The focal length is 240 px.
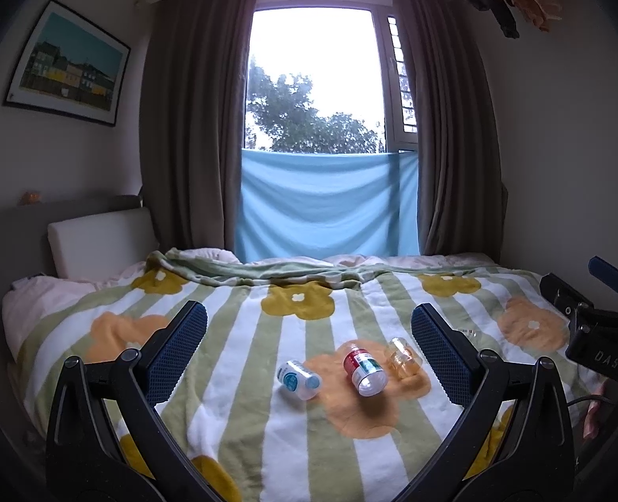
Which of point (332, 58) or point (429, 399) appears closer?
point (429, 399)

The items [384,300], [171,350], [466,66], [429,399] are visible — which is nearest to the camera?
[171,350]

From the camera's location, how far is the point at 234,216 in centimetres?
126.1

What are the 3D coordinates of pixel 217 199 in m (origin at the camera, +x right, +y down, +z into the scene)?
(-0.452, -0.247, 1.129)

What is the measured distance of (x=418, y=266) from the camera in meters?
1.073

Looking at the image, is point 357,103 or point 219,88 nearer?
point 219,88

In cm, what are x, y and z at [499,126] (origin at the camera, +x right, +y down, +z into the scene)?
(115.2, -72.5, 99.1)

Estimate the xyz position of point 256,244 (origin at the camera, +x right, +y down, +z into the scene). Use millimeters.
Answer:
(-303, -36, 1399)

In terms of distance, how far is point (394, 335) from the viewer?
23.99 inches

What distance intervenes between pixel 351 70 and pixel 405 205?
0.922m

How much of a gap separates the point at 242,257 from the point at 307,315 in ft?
2.550

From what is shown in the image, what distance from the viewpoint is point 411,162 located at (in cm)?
129.9

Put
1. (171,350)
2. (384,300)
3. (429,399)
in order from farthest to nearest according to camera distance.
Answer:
(384,300) > (429,399) > (171,350)

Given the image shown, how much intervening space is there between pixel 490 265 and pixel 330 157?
1.066 metres

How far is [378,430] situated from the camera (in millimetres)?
329

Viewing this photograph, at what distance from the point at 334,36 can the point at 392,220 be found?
127.9cm

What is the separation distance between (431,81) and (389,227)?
93.5cm

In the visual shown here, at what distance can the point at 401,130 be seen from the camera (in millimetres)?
1275

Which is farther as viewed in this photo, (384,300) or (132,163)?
(132,163)

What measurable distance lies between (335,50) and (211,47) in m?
0.771

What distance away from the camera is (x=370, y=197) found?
4.462 feet

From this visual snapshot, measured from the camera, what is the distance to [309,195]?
1348mm

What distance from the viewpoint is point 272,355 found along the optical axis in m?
0.548
